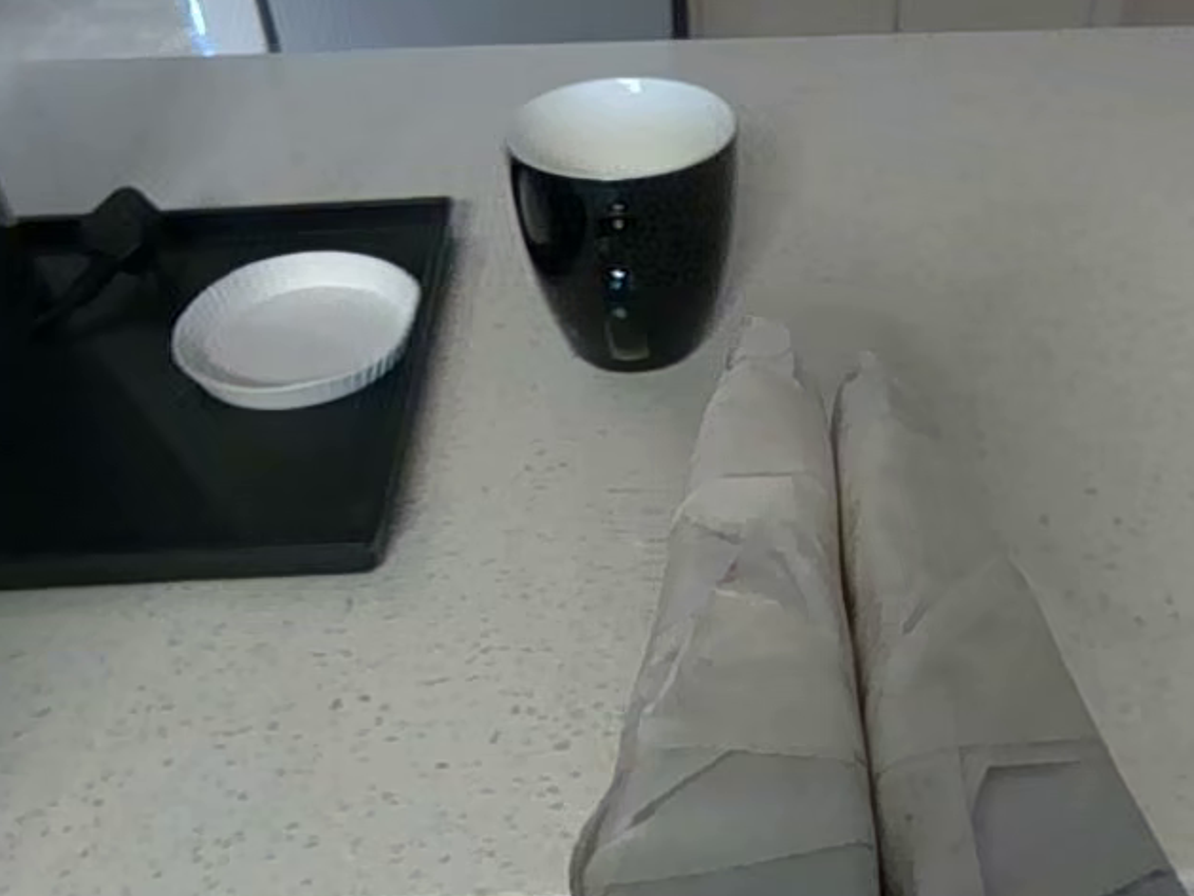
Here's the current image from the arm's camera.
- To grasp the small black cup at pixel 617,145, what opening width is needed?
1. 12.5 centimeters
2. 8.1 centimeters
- 2. 8.1 centimeters
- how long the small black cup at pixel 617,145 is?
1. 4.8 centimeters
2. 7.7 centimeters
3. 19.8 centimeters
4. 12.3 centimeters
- 4. 12.3 centimeters
